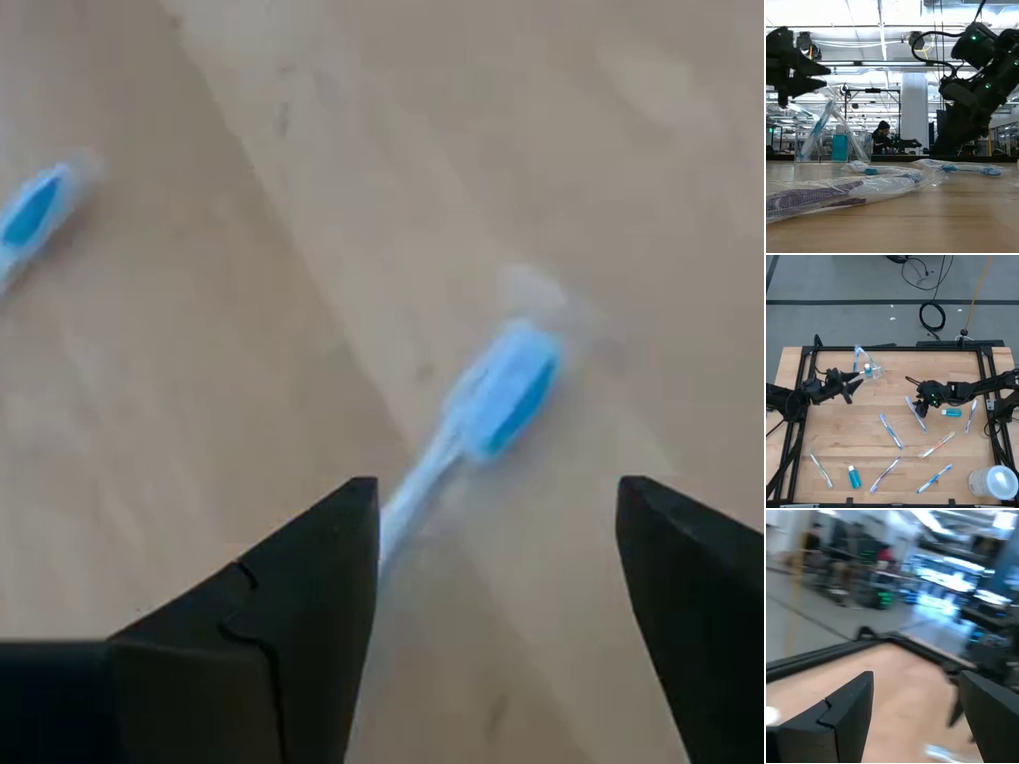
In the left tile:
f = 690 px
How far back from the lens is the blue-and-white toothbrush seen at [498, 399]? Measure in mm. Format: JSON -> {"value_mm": 143}
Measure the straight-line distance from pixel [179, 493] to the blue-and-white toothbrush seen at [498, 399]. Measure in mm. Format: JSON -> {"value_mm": 82}
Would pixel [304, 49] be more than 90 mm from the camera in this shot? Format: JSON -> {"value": true}
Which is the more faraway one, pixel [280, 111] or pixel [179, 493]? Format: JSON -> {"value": "pixel [280, 111]"}
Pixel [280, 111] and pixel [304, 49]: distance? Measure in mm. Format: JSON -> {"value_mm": 23}
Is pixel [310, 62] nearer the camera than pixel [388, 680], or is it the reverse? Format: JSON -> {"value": "pixel [388, 680]"}
